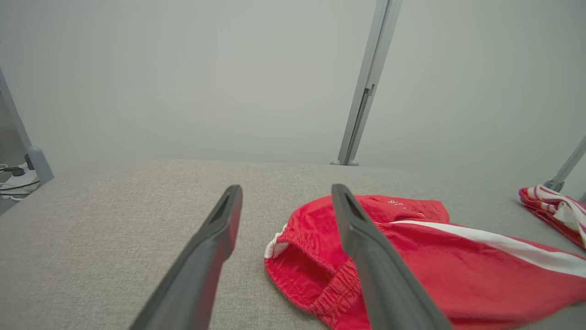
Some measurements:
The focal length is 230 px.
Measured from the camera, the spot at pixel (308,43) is 61.2 centimetres away.
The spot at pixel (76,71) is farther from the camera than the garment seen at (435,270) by 32.7 centimetres.
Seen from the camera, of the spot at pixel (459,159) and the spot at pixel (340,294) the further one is the spot at pixel (459,159).
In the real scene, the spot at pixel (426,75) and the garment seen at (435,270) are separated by 66.5 centimetres, point to point.
